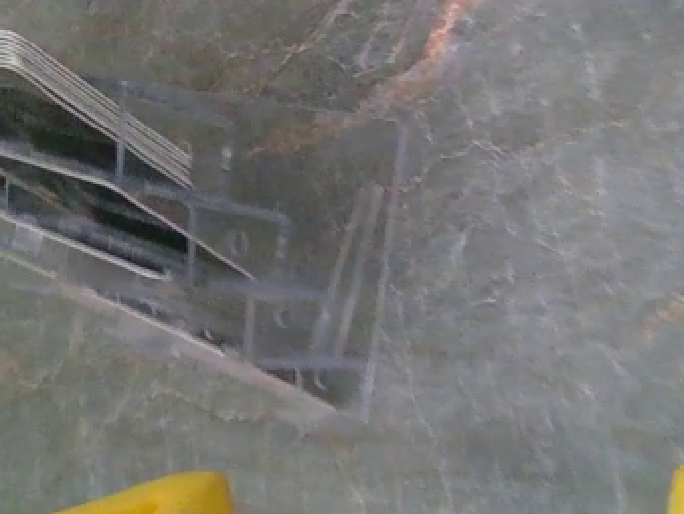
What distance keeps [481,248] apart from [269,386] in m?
0.108

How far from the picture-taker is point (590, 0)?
0.650 ft

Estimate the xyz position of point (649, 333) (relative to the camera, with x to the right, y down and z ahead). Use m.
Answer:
(0.079, 0.020, 0.193)

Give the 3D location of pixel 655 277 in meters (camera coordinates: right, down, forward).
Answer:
(0.080, 0.005, 0.190)

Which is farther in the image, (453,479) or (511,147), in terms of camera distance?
(453,479)

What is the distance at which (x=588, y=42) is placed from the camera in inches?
7.84

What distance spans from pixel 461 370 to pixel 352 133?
0.283 ft

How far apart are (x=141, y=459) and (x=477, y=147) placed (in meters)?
0.217

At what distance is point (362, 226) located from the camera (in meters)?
0.259

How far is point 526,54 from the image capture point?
21.2 cm

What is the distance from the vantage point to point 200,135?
31.6 cm

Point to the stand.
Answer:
[228,263]

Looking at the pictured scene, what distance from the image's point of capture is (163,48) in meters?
0.330

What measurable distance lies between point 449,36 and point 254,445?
0.554ft

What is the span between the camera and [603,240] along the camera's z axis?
0.200 meters

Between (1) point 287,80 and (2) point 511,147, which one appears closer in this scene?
(2) point 511,147

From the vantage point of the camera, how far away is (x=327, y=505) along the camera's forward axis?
0.909ft

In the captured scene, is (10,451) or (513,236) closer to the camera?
(513,236)
